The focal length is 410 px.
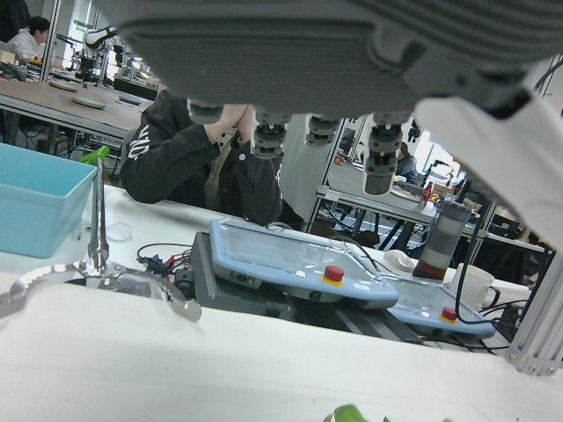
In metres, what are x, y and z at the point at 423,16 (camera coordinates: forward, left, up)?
(0.063, -0.022, 0.030)

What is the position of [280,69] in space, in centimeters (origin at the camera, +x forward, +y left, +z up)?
(7.8, 0.1, 2.7)

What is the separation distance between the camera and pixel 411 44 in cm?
6.9

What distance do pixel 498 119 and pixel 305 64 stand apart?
0.038 meters

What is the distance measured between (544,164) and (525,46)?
0.077ft

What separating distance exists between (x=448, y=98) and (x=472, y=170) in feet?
0.056

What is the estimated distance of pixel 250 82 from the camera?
82 mm

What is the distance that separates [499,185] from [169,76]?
0.071m

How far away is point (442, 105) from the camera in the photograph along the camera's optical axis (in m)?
0.080

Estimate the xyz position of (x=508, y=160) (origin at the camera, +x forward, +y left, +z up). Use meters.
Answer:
(0.077, -0.043, 0.010)

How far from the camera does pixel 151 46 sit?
7.7 centimetres

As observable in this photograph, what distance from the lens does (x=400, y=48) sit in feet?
0.224

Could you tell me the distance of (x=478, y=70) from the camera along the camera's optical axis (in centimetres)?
6.7

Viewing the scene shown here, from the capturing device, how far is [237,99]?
8.8cm

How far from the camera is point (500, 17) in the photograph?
60 mm

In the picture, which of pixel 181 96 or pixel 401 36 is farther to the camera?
pixel 181 96

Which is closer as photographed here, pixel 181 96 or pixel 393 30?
pixel 393 30

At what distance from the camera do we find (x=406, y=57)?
70 mm

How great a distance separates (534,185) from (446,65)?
0.096 feet

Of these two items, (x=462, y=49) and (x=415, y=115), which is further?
(x=415, y=115)
